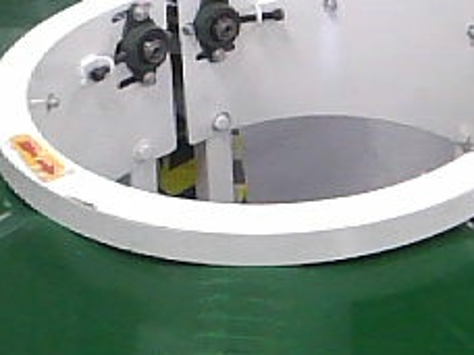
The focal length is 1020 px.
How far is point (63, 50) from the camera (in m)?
1.13
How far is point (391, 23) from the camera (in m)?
1.35
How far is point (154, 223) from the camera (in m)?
0.82
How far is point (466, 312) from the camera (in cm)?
78.6
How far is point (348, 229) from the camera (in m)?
0.82
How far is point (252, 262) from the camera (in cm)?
81.6
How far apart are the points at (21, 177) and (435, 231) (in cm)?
36.6
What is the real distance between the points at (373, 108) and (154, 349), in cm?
70.6
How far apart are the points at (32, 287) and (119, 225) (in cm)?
8.2
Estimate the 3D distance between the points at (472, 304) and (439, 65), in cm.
57.3
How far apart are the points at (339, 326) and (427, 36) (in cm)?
62.2
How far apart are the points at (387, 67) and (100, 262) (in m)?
0.62
